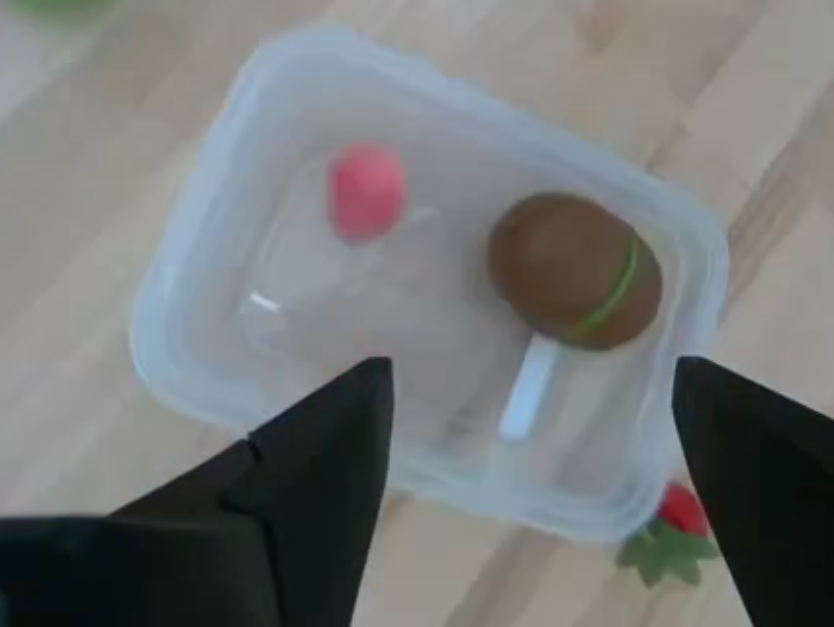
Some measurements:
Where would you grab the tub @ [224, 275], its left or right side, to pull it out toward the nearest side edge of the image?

left

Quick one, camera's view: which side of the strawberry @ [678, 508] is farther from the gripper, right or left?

right

